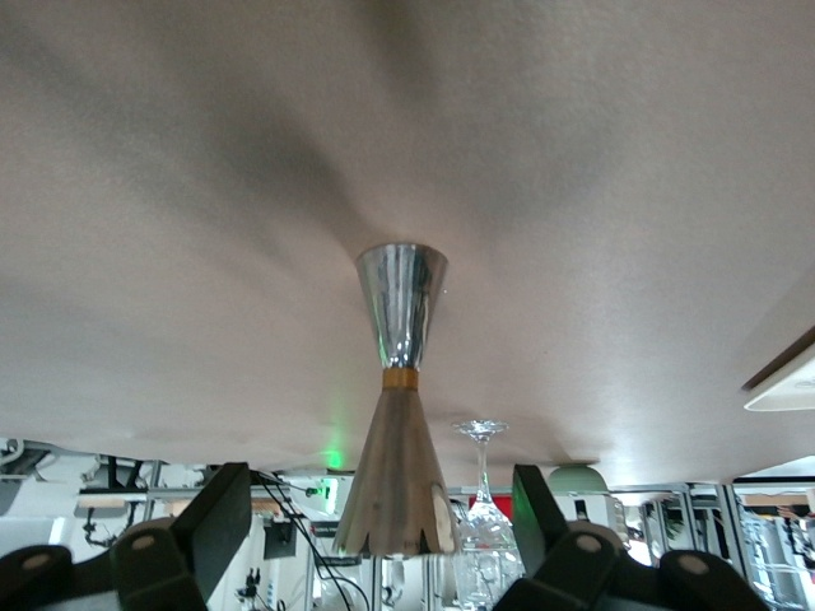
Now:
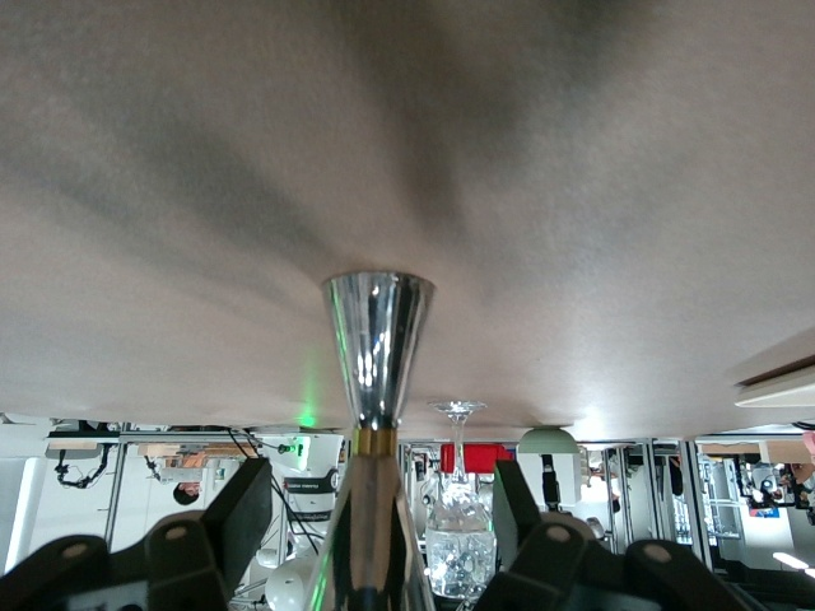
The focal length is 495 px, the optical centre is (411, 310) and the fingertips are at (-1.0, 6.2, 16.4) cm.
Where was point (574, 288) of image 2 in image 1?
[568, 251]
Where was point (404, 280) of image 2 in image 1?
[421, 249]
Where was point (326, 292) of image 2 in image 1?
[360, 266]
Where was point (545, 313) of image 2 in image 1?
[545, 287]
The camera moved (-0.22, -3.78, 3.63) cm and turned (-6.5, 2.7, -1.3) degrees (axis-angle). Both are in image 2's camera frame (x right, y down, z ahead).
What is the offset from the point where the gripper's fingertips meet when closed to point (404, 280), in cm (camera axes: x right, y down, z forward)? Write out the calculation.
Match in image 1: (421, 249)
Lens distortion: small
Corrected for the turn = (421, 249) rotated by (6.5, -2.7, 1.3) degrees = (400, 191)
Parallax in y = 191 - 280 = -89 px
Pixels from centre = 191 - 310 = -119 px
Depth = (focal length * move down - pixels from centre * move ahead) / parallax = (495 * (-3.78) - (-119) * 3.63) / (-89) = (-1871.1 - (-431.97)) / (-89) = -1439.13 / (-89) = 16.2 cm
Right of the camera = (x - centre x) * depth / focal length = (404 - 411) * 16.2 / 495 = -0.2 cm
Down from the camera = (y - centre y) * depth / focal length = (280 - 310) * 16.2 / 495 = -1.0 cm
From the fingertips = (right, down, depth) - fingertips = (-0.2, -1.0, 16.2) - (-1.0, 6.2, 16.4) = (0.8, -7.2, -0.2) cm
Between the fingers? no
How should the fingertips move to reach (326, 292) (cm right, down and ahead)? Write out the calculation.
Match in image 1: (360, 266)
Lens distortion: small
Corrected for the turn = (360, 266) rotated by (6.5, -2.7, 1.3) degrees = (337, 207)
Parallax in y = 207 - 292 = -85 px
Pixels from centre = 207 - 310 = -103 px
Depth = (focal length * move down - pixels from centre * move ahead) / parallax = (495 * (-3.78) - (-103) * 3.63) / (-85) = (-1871.1 - (-373.89)) / (-85) = -1497.21 / (-85) = 17.6 cm
Right of the camera = (x - centre x) * depth / focal length = (326 - 411) * 17.6 / 495 = -3.0 cm
Down from the camera = (y - centre y) * depth / focal length = (292 - 310) * 17.6 / 495 = -0.6 cm
From the fingertips = (right, down, depth) - fingertips = (-3.0, -0.6, 17.6) - (-1.0, 6.2, 16.4) = (-2.0, -6.8, 1.2) cm
Between the fingers? no
